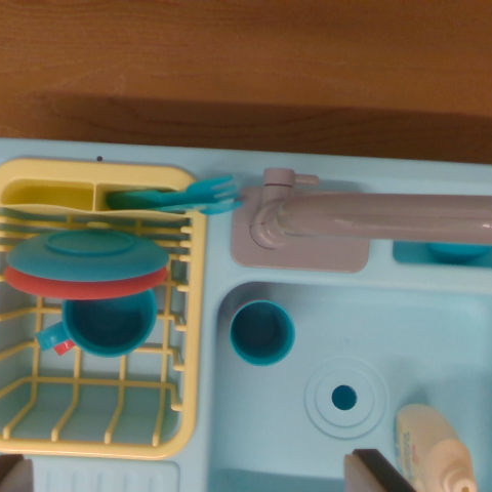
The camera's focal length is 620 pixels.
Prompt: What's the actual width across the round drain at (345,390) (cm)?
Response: 5.8 cm.

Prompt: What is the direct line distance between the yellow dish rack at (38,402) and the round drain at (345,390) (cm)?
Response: 22.2 cm.

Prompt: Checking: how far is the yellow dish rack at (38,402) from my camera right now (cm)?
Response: 44.9 cm.

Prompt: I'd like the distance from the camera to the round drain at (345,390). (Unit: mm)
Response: 458 mm.

